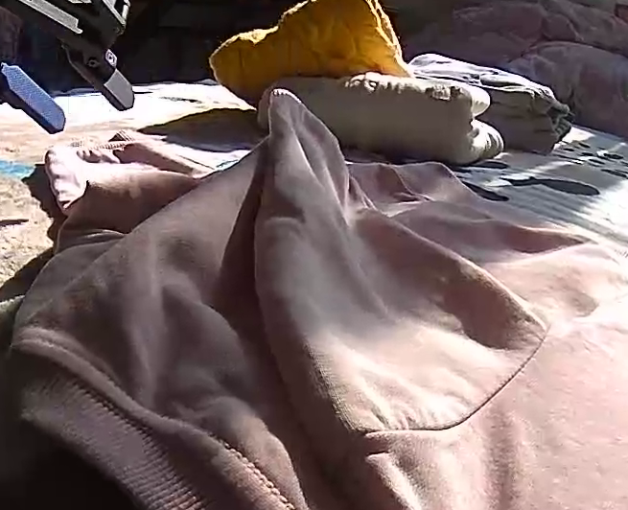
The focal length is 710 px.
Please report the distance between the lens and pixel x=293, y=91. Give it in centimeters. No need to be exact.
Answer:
Approximately 67 centimeters.
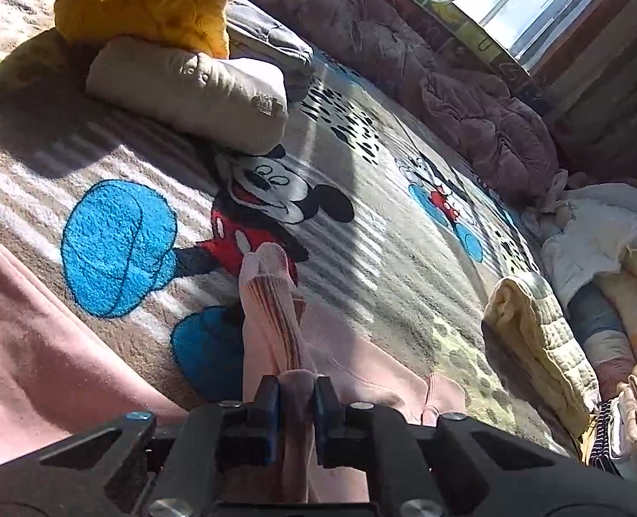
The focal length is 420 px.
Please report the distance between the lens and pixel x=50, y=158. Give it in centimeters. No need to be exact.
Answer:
Approximately 26 centimeters.
